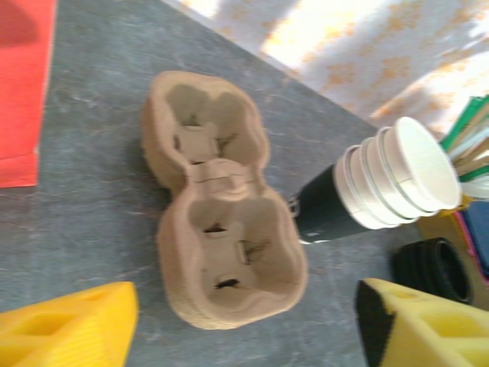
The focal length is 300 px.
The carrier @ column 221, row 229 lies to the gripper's left.
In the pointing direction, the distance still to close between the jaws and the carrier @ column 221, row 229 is 152 millimetres.
